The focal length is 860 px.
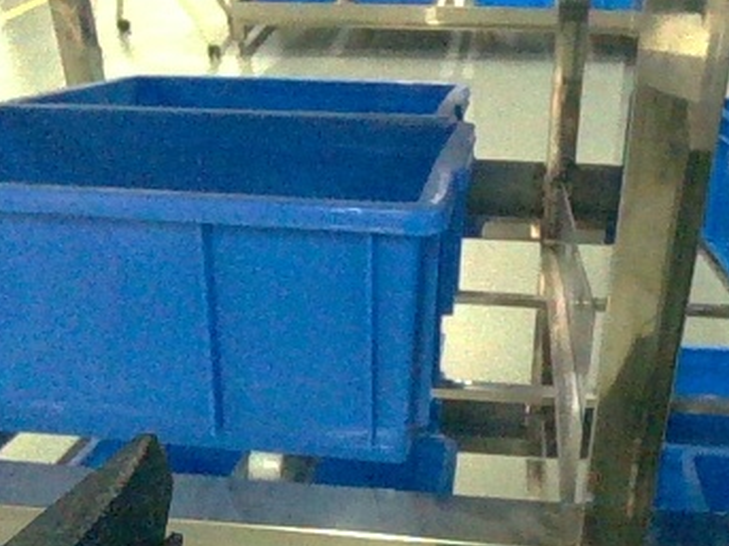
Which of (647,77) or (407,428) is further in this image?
(407,428)

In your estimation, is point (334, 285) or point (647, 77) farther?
point (334, 285)

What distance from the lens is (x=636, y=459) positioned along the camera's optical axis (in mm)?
437

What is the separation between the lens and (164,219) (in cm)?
50.7

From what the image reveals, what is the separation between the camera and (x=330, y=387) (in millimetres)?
533

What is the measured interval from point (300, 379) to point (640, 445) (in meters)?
0.210

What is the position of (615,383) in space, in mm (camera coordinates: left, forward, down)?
(-125, 417, 55)

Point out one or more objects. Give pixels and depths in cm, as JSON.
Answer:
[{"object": "blue crate", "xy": [122, 256], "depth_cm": 52.4}]

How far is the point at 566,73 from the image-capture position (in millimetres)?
1087

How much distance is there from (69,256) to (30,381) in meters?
0.097

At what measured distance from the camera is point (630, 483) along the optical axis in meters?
0.445

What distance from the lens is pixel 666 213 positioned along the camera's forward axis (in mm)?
373

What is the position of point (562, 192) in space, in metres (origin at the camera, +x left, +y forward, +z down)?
(-0.256, 1.089, -0.104)

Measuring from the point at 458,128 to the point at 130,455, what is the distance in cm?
69.4

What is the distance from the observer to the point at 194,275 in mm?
519

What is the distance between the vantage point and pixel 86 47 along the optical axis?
46.47 inches

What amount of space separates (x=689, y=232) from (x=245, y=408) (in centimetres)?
30.0
